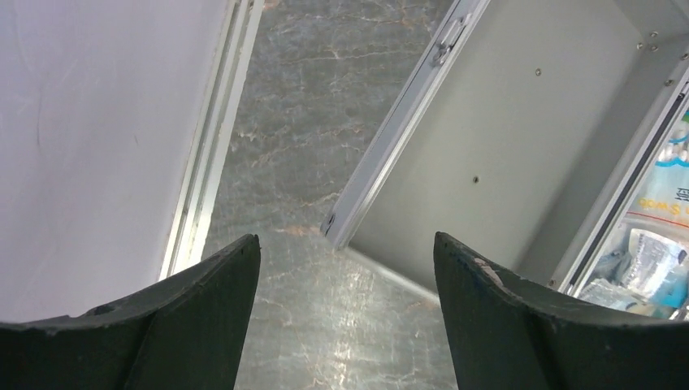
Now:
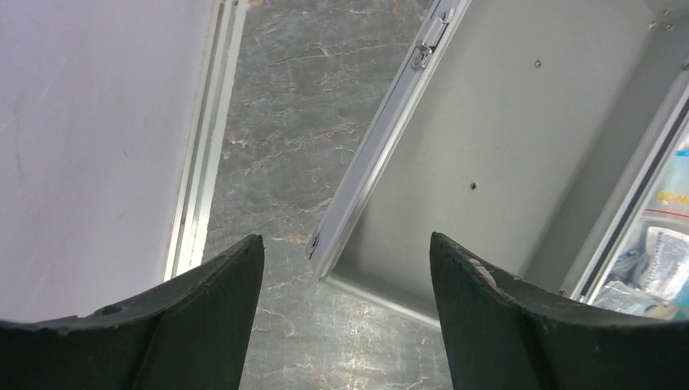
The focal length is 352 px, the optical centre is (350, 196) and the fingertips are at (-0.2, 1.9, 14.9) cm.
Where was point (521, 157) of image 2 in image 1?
[519, 156]
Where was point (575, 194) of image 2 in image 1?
[566, 196]
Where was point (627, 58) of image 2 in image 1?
[617, 73]
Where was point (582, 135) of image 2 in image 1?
[574, 141]
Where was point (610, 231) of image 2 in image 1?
[596, 230]
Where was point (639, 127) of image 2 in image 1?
[625, 137]
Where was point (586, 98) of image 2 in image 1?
[579, 107]
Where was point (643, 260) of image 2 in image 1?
[625, 259]
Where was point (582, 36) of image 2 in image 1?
[578, 51]
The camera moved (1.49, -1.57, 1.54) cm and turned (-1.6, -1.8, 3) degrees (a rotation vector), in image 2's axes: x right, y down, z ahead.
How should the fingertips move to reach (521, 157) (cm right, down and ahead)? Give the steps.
Match in image 1: (519, 156)
Lens distortion: small
Without the rotation = (519, 156) rotated by (1.6, 1.8, -3) degrees = (531, 136)
Parallax in y = 136 - 157 = -21 px
Pixels from centre = 136 - 196 = -60 px
Depth = (focal length * move down - pixels from centre * move ahead) / parallax = (352 * (-1.57) - (-60) * 1.54) / (-21) = (-552.64 - (-92.4)) / (-21) = -460.24 / (-21) = 21.9 cm
Right of the camera = (x - centre x) * depth / focal length = (521 - 350) * 21.9 / 352 = 10.6 cm
Down from the camera = (y - centre y) * depth / focal length = (157 - 196) * 21.9 / 352 = -2.4 cm
From the fingertips = (right, down, depth) - fingertips = (10.6, -2.4, 21.9) - (-0.2, 1.9, 14.9) = (10.8, -4.3, 7.0) cm
If I closed now, would that point be between the fingertips? no
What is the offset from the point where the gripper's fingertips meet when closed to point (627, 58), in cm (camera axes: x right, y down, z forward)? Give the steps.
Match in image 1: (617, 73)
Lens distortion: small
Without the rotation = (617, 73) rotated by (1.6, 1.8, -3) degrees = (631, 44)
Parallax in y = 44 - 58 = -14 px
Pixels from centre = 44 - 196 = -152 px
Depth = (focal length * move down - pixels from centre * move ahead) / parallax = (352 * (-1.57) - (-152) * 1.54) / (-14) = (-552.64 - (-234.08)) / (-14) = -318.56 / (-14) = 22.8 cm
Right of the camera ~ 18.2 cm
Down from the camera ~ -9.1 cm
From the fingertips = (right, down, depth) - fingertips = (18.2, -9.1, 22.8) - (-0.2, 1.9, 14.9) = (18.4, -11.0, 7.9) cm
If I closed now, would that point be between the fingertips? no
